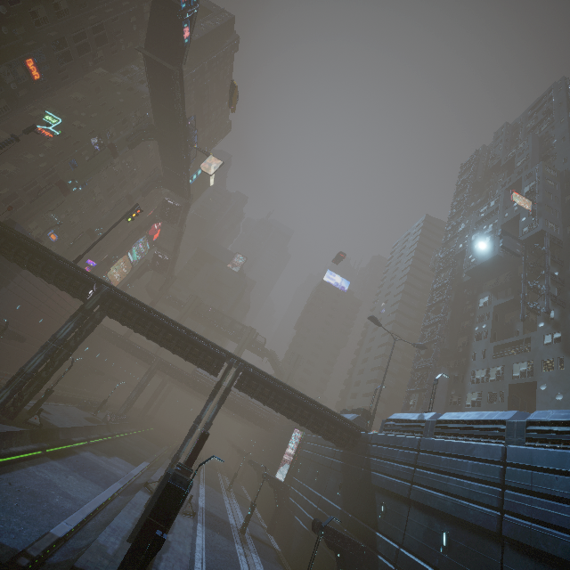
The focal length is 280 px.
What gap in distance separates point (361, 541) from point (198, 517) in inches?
547

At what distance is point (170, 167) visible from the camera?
50.7 m

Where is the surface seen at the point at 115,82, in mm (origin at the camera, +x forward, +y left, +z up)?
(49219, 29301, 34991)

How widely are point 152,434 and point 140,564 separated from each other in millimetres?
63715

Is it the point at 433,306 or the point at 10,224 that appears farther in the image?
the point at 433,306

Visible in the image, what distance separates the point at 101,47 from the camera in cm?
3769

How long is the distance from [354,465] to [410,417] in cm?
676

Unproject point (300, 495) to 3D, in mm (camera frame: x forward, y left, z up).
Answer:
(30250, -1654, -22357)

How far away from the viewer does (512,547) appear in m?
11.3

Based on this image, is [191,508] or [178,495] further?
[191,508]

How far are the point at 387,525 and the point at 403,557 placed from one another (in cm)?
244

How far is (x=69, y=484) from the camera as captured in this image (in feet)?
67.6

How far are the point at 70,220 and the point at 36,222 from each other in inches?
247

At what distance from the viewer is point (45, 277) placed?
25.2m

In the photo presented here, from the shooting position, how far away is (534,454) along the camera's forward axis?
1212cm

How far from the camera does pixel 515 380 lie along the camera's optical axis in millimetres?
30938

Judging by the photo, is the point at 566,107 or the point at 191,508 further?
the point at 566,107

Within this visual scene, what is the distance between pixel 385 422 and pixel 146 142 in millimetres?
63377

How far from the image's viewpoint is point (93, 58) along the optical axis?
39188 mm

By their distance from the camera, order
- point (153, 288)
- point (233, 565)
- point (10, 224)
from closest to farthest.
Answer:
point (233, 565) < point (10, 224) < point (153, 288)

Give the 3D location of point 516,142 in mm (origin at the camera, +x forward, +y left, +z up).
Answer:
(58312, -47288, 29065)

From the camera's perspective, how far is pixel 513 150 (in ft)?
179

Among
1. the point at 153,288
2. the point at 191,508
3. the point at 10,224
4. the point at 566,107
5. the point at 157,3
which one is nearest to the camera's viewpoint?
the point at 191,508
